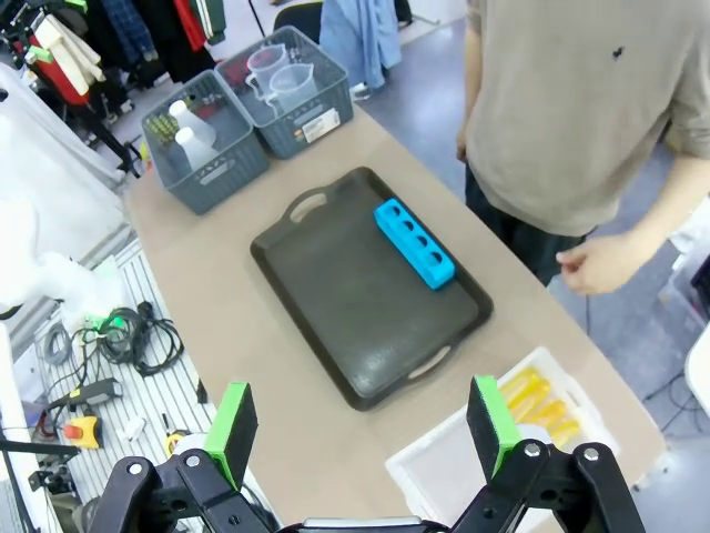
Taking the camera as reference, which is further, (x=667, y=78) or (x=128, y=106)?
(x=128, y=106)

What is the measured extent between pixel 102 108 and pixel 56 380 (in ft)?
7.552

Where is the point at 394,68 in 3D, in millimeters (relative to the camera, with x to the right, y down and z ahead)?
(232, -1235, 2226)

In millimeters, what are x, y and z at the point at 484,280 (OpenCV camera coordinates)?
(222, 13, 678)

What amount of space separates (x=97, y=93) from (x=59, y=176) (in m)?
1.147

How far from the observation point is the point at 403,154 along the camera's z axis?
811mm

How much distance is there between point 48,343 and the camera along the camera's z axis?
3.130 feet

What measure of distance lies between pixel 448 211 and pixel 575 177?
0.246 metres

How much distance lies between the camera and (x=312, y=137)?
847 millimetres

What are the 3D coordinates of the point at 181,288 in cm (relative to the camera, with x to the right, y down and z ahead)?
(-36.5, 3.2, 79.3)

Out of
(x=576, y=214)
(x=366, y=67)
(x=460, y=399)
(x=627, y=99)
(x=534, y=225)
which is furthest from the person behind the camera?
(x=366, y=67)

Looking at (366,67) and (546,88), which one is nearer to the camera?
(546,88)

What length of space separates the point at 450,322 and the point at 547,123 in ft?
1.176

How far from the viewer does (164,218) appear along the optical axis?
0.876m

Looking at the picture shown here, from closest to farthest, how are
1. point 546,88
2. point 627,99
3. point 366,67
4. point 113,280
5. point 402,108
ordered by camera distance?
point 627,99 → point 546,88 → point 113,280 → point 366,67 → point 402,108

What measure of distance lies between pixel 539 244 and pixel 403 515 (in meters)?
0.608

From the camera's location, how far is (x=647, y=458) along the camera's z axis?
49.9 centimetres

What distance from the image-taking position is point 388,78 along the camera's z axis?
219.5 cm

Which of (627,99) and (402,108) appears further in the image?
(402,108)

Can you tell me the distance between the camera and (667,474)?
1.125m

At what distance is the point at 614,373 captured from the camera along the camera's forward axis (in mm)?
571

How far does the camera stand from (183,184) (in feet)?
2.436

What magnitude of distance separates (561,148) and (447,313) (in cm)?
33.1
